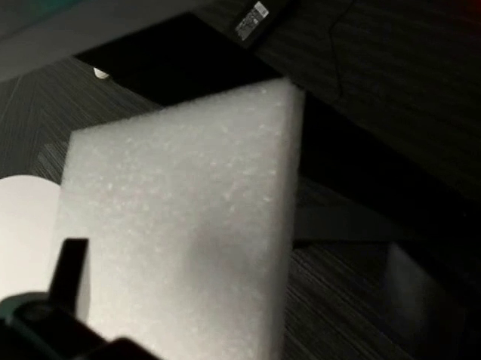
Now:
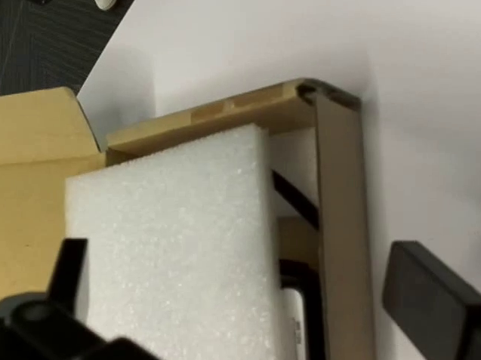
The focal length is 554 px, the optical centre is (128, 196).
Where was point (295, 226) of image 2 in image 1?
out of view
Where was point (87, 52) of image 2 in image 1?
[80, 112]
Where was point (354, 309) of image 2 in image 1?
out of view
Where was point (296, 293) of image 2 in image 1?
out of view
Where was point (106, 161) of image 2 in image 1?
out of view
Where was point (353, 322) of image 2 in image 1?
out of view
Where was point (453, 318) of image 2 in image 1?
on the gripper
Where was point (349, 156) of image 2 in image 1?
out of view
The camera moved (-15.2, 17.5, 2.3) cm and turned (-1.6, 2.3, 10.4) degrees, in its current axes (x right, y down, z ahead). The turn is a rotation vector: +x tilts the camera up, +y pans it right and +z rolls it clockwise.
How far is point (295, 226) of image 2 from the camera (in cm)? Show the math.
Match in image 1: out of view, so can't triangulate
Estimated depth ≈ 24.5 cm
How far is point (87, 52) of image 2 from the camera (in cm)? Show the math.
Match in image 1: (80, 112)
Lens distortion: small
Without the rotation = (80, 112) rotated by (1.6, -2.3, -10.4) degrees = (41, 108)
Shift in y = 108 - 52 = 56 px
Pixels from centre = 108 - 196 = -88 px
Depth = (focal length * move down - pixels from centre * move ahead) / shift = (554 * 17.5 - (-88) * 2.3) / 56 = (9695 - (-202.4)) / 56 = 9897.4 / 56 = 176.7 cm
